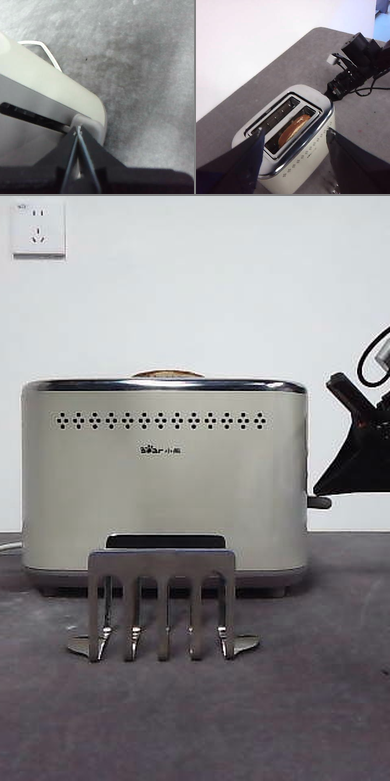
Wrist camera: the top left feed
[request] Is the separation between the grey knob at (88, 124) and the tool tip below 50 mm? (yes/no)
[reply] Yes
